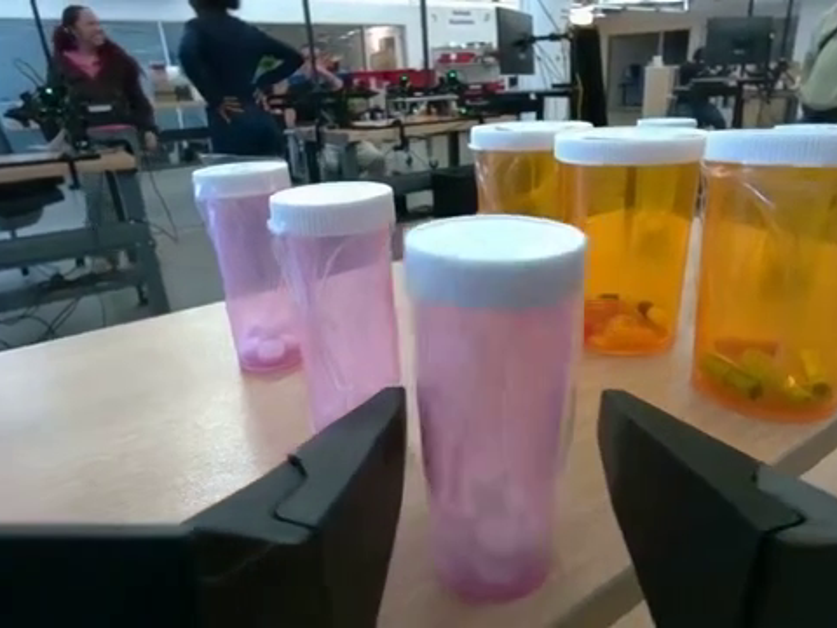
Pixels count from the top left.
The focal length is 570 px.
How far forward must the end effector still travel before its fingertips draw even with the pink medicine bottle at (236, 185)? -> About 6.5cm
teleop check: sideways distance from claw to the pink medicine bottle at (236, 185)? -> 7.4cm to the left
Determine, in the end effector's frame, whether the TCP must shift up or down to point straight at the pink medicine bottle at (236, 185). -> Up
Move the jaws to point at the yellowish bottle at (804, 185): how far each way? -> 6.5cm to the right / 4.1cm up
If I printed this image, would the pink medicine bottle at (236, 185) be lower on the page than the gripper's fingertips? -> No
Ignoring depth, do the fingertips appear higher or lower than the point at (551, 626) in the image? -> Higher
